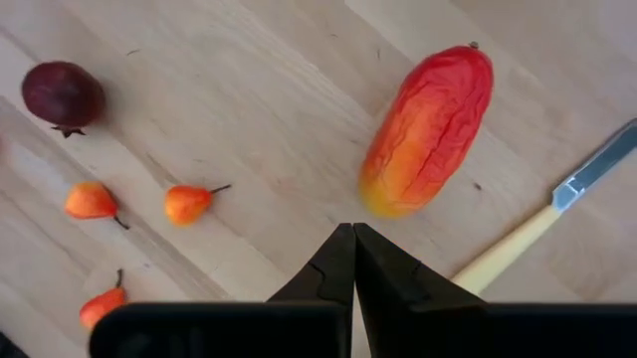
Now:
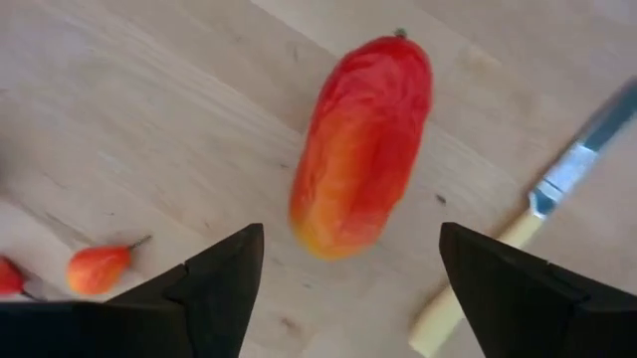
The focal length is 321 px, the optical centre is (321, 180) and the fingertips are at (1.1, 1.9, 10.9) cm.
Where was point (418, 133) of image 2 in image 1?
[478, 122]
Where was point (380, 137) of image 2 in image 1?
[450, 121]
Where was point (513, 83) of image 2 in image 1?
[549, 100]
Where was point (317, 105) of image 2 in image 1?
[400, 91]
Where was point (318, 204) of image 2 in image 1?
[391, 165]
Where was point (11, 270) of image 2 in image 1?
[109, 197]
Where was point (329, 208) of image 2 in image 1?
[401, 169]
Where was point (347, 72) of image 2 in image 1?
[431, 67]
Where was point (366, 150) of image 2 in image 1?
[438, 129]
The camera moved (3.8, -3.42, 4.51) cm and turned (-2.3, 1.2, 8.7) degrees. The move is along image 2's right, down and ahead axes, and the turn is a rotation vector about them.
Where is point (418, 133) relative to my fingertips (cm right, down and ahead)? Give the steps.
In image 1: (478, 122)
Lens distortion: small
Corrected for the turn = (478, 122) rotated by (2.3, -1.2, -8.7) degrees = (460, 87)
Shift in y = 87 - 133 = -46 px
Pixels from centre = 87 - 180 = -93 px
Depth = (focal length * move down - pixels from centre * move ahead) / shift = (321 * (-3.42) - (-93) * 4.51) / (-46) = (-1097.82 - (-419.43)) / (-46) = -678.39 / (-46) = 14.7 cm
Right of the camera = (x - centre x) * depth / focal length = (418 - 321) * 14.7 / 321 = 4.4 cm
Down from the camera = (y - centre y) * depth / focal length = (133 - 180) * 14.7 / 321 = -2.2 cm
Offset = (right, down, depth) - fingertips = (4.4, -2.2, 14.7) - (1.1, 1.9, 10.9) = (3.3, -4.1, 3.8) cm
Between the fingers? no
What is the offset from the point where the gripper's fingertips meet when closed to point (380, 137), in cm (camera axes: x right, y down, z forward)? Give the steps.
In image 1: (450, 121)
Lens distortion: small
Corrected for the turn = (450, 121) rotated by (2.3, -1.2, -8.7) degrees = (432, 90)
Shift in x = 432 - 380 = 52 px
Pixels from centre = 432 - 321 = 111 px
Depth = (focal length * move right - pixels from centre * move ahead) / shift = (321 * 3.8 - 111 * 4.51) / 52 = (1219.8 - 500.61) / 52 = 719.19 / 52 = 13.8 cm
Right of the camera = (x - centre x) * depth / focal length = (380 - 321) * 13.8 / 321 = 2.5 cm
Down from the camera = (y - centre y) * depth / focal length = (137 - 180) * 13.8 / 321 = -1.8 cm
Offset = (right, down, depth) - fingertips = (2.5, -1.8, 13.8) - (1.1, 1.9, 10.9) = (1.4, -3.7, 2.9) cm
Between the fingers? no
